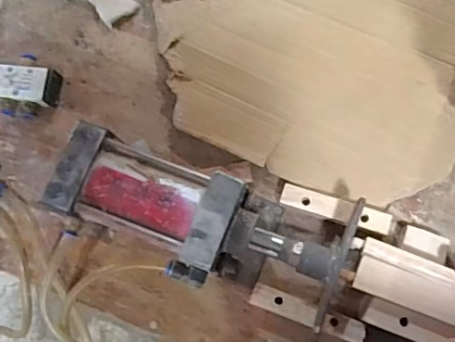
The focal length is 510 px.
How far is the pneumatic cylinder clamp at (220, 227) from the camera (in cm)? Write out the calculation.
Endpoints: (57, 159), (353, 272)
Actual size ≈ 32.9 cm
Size in the image = √((353 − 57)² + (272 − 159)²) = 317 px
Depth = focal length × actual size ÷ size in the image = 510 × 32.9 ÷ 317 = 52.9 cm
